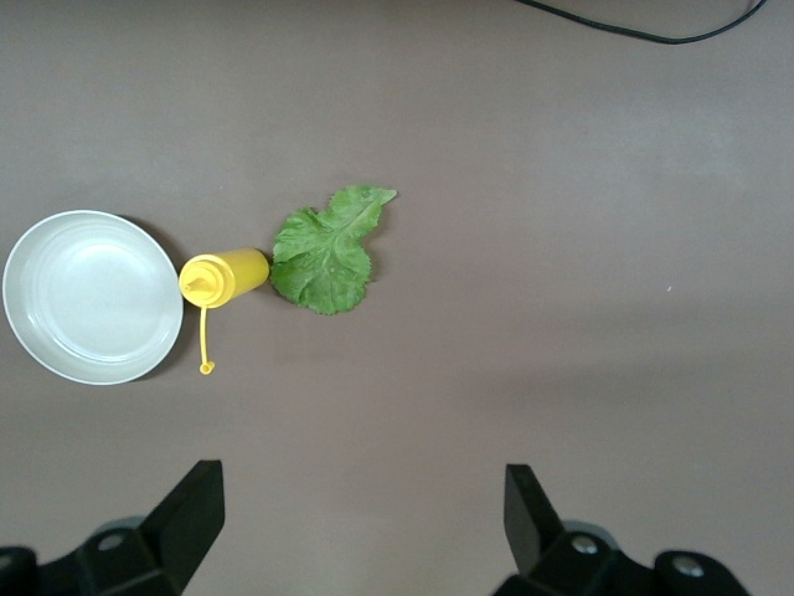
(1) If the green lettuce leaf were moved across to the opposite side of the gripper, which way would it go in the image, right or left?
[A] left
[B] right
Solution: [B]
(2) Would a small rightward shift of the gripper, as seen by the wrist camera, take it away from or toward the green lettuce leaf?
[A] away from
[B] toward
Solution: [A]
